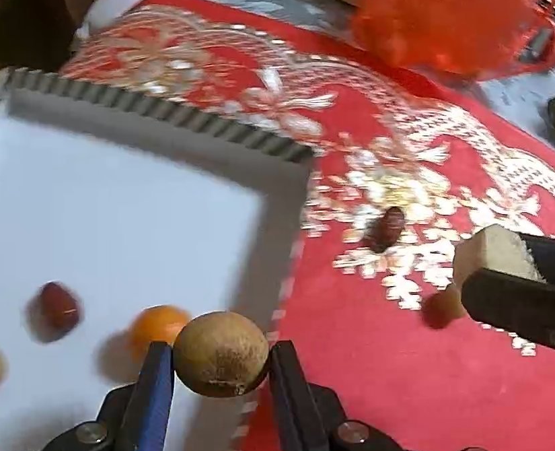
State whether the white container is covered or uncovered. Uncovered
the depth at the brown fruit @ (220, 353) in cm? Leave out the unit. 10.7
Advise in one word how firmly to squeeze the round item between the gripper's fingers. Gently
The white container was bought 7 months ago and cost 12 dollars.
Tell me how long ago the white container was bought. The white container was bought 7 months ago.
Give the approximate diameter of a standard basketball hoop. About 46 cm (18 inches)
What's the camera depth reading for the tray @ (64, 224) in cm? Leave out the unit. 21.8
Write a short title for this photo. Sorting on a festive cloth
